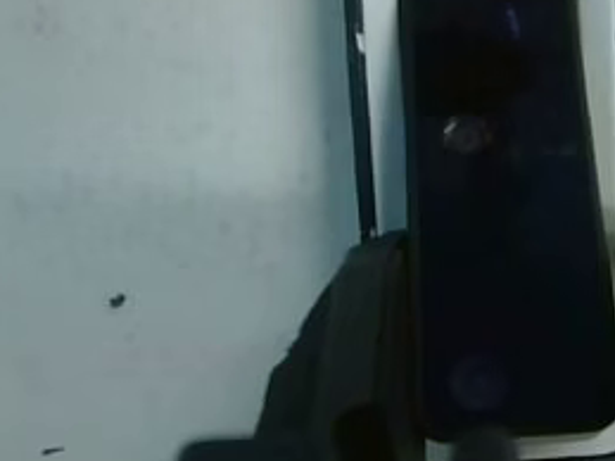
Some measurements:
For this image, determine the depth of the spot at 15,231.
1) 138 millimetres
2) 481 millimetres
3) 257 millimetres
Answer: 1) 138 millimetres
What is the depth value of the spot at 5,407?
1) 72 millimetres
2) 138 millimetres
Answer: 2) 138 millimetres
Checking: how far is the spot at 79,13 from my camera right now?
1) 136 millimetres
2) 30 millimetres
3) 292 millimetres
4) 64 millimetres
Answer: 1) 136 millimetres
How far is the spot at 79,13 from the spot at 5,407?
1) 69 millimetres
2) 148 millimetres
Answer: 1) 69 millimetres
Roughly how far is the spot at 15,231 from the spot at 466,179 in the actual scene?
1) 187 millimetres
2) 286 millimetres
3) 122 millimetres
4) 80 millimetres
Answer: 4) 80 millimetres
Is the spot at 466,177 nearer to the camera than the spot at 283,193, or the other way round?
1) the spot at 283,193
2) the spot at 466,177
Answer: 2) the spot at 466,177
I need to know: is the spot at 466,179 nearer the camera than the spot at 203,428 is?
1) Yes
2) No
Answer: 1) Yes
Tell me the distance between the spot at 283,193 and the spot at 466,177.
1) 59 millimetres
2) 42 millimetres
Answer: 2) 42 millimetres
